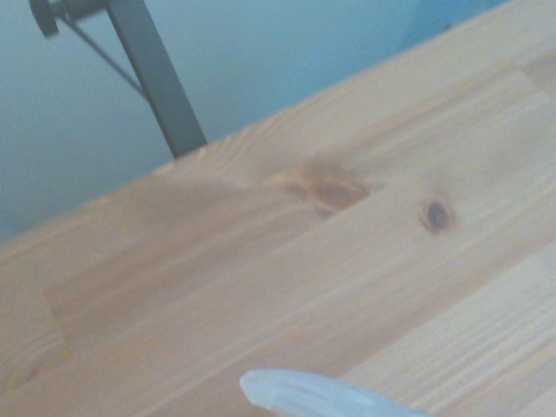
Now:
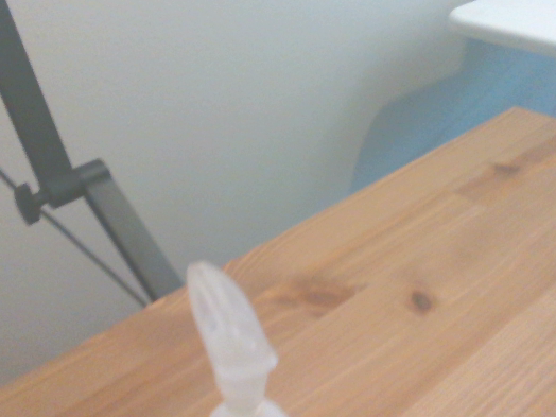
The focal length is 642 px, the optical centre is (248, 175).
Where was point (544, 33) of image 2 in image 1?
out of view
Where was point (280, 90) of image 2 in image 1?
out of view
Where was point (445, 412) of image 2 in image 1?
[424, 354]
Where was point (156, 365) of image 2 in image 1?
[152, 246]
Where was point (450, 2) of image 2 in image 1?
out of view
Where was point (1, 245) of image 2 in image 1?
[32, 27]
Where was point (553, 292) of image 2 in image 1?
out of view
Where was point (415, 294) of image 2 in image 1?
[433, 206]
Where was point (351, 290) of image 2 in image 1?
[367, 188]
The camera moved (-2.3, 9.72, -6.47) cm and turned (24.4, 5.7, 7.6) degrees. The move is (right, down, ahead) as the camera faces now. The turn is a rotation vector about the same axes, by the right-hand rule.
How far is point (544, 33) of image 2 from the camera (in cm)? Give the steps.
In image 1: out of view, so can't triangulate
Depth ≈ 80.9 cm
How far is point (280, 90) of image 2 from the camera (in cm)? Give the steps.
In image 1: out of view, so can't triangulate
Depth ≈ 91.7 cm
